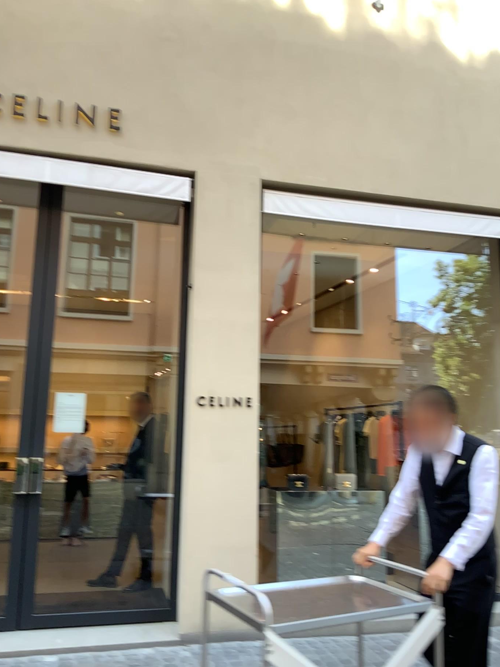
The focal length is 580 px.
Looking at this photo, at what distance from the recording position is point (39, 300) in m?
4.51

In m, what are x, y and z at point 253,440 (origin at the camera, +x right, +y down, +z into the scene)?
(0.02, 0.82, 4.49)

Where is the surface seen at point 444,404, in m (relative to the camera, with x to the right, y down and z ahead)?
(0.92, 0.34, 2.74)

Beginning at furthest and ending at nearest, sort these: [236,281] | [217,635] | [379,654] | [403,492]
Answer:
[236,281]
[217,635]
[379,654]
[403,492]

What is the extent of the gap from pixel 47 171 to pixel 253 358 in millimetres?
2088

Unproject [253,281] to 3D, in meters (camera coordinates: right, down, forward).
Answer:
(0.02, -0.42, 4.69)

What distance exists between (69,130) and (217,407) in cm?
248

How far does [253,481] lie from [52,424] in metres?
1.58

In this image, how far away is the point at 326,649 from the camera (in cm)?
391

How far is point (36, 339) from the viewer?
173 inches

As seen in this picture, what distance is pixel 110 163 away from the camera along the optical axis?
4489mm

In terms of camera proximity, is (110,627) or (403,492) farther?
(110,627)

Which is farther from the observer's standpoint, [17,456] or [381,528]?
[17,456]

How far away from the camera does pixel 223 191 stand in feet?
15.7

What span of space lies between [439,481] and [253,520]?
1975mm

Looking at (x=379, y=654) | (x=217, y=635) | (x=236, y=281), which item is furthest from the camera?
(x=236, y=281)

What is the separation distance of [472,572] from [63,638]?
2871mm

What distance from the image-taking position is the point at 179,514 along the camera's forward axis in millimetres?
4254

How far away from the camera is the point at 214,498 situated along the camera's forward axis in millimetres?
4314

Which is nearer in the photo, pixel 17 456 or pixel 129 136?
pixel 17 456

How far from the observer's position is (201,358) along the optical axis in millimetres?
4475

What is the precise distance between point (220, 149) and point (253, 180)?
386mm

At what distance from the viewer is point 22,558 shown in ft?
13.5
